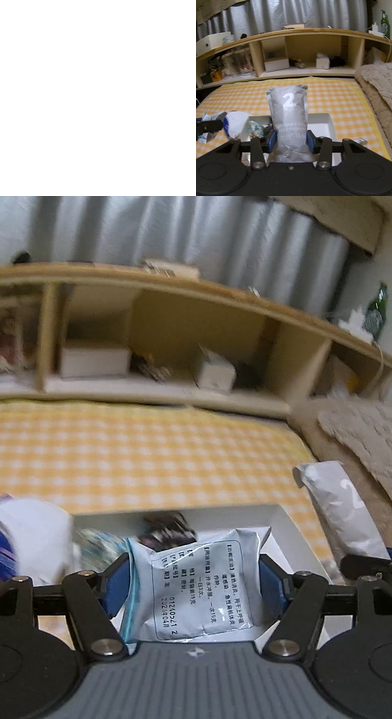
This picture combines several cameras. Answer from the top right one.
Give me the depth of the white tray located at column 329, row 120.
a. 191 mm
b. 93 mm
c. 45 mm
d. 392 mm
d. 392 mm
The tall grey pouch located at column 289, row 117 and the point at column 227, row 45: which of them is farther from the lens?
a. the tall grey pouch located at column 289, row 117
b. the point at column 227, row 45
b. the point at column 227, row 45
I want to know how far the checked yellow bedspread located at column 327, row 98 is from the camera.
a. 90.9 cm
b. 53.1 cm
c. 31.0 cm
b. 53.1 cm
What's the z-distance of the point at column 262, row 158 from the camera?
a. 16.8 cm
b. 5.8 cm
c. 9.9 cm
b. 5.8 cm
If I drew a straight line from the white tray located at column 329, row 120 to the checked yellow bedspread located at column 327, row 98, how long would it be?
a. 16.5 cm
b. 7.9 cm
a. 16.5 cm
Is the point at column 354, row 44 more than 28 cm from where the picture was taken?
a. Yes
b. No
a. Yes
